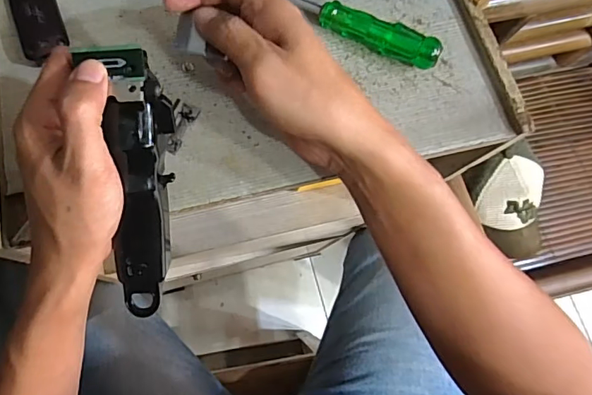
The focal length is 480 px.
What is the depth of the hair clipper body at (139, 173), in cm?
30.5
